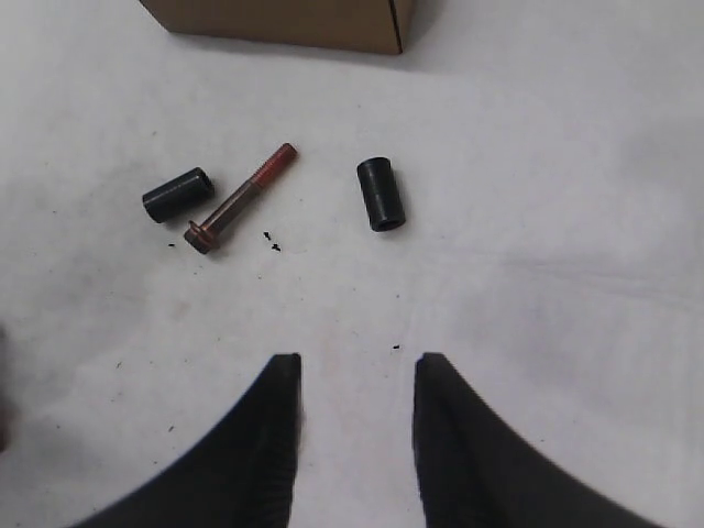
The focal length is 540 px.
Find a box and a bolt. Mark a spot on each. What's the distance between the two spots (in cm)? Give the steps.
Box: pixel (375, 26), depth: about 27.5 cm
Bolt: pixel (201, 237), depth: about 27.3 cm
Offset in the image plane: about 13.9 cm
Depth offset = 27.5 - 27.3 = 0.2 cm
Distance = sqrt(offset in the image plane^2 + depth offset^2) = sqrt(13.9^2 + 0.2^2) = 13.9 cm
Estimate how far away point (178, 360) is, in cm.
27.4
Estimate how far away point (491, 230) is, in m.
0.263
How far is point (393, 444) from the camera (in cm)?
24.6
